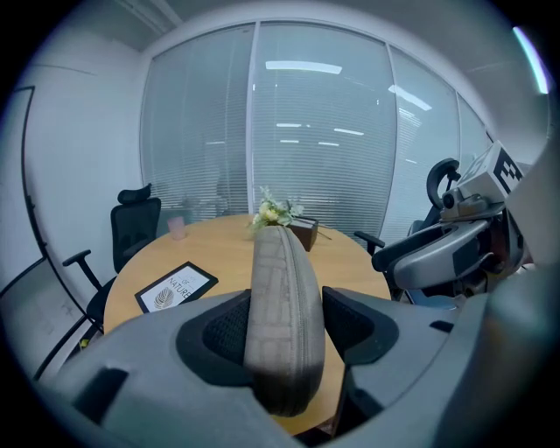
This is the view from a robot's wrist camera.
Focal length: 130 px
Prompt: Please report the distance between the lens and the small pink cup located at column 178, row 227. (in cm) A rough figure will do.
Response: About 51 cm from the camera.

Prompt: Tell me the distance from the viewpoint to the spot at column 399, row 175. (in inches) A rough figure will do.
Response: I'd say 31 in.

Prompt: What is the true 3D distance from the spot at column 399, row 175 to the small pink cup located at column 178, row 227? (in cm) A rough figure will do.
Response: I'd say 146 cm.

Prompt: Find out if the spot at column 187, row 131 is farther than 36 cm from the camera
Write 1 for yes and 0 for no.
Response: 1

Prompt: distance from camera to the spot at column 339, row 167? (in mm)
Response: Roughly 827 mm from the viewpoint.

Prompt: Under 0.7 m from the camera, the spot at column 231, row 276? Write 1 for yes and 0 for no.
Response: 1

